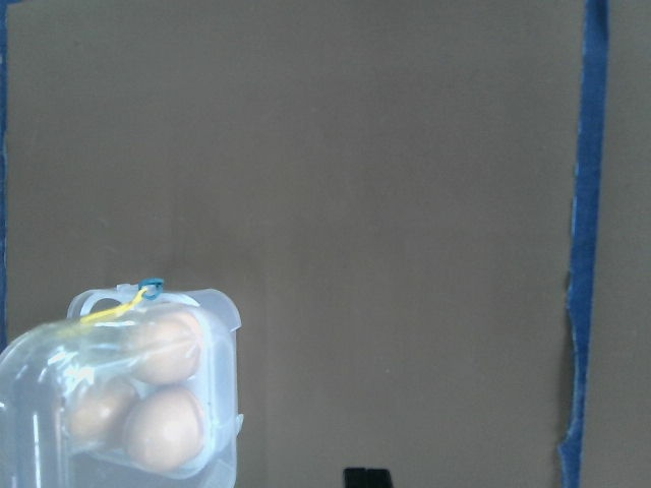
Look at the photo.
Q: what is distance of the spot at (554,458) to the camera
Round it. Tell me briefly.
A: The spot at (554,458) sits about 22 centimeters away.
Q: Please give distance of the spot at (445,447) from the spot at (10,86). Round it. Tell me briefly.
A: Estimated: 39 centimeters.
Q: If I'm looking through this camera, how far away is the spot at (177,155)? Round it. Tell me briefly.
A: It's about 29 centimeters away.
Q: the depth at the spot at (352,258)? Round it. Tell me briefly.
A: It's 25 centimeters away.
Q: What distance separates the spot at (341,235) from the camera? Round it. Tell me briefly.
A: Around 25 centimeters.
